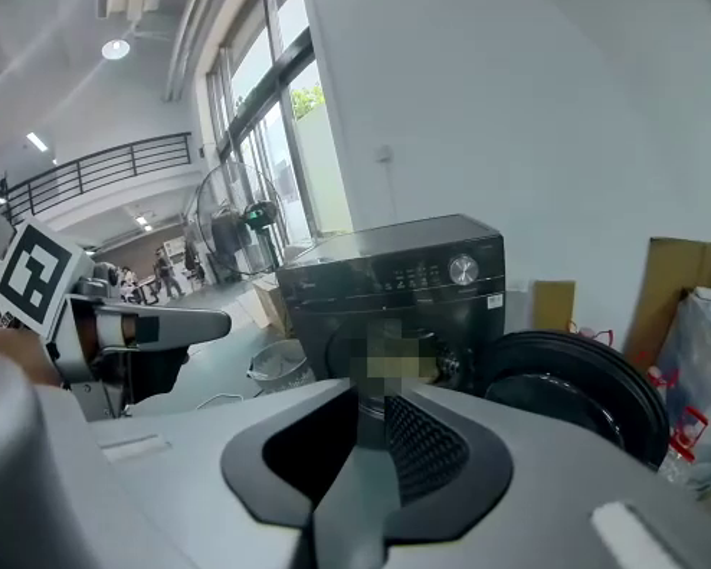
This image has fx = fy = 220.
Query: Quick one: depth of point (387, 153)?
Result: 1.148 m.
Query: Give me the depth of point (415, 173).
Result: 1.095 m.
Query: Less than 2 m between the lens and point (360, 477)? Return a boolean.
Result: True
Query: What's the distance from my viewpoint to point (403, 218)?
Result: 1.257 m.
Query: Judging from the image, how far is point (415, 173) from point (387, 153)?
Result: 0.217 m.
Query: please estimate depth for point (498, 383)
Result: 0.395 m.
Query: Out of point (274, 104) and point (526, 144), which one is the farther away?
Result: Point (274, 104).
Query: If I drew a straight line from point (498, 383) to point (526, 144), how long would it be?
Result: 0.966 m.
